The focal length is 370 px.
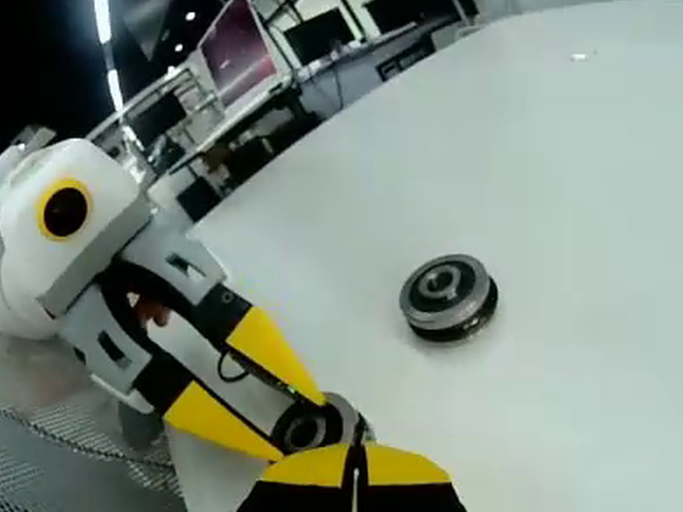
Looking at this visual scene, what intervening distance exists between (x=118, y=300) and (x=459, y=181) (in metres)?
0.235

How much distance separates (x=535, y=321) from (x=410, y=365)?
5.7cm

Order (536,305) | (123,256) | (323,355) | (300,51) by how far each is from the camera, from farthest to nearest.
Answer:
(300,51) → (323,355) → (123,256) → (536,305)

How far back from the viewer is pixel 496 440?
4.27 inches

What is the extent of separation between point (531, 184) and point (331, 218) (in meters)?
0.169

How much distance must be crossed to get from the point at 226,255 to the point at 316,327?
0.218m

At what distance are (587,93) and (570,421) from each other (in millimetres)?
302

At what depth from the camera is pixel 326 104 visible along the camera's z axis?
230.6 centimetres

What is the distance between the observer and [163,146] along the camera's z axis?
3603mm

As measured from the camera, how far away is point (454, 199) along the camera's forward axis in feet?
0.796

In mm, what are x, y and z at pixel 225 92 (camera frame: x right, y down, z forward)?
(-316, -442, 897)

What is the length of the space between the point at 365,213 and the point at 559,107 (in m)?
0.201

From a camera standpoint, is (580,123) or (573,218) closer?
(573,218)

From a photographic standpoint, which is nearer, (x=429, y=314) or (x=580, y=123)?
(x=429, y=314)

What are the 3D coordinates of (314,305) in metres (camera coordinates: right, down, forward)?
(-0.017, 0.031, 0.230)

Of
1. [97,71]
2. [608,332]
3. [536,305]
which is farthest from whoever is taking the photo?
[97,71]

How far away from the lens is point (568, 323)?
12.6cm

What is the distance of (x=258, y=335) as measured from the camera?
0.467 feet

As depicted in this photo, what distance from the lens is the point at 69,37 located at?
238.8 centimetres

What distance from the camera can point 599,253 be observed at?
14.1 cm

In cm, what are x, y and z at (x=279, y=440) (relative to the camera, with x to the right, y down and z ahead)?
(-2.5, 7.3, 13.2)

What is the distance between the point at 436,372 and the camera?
145 millimetres
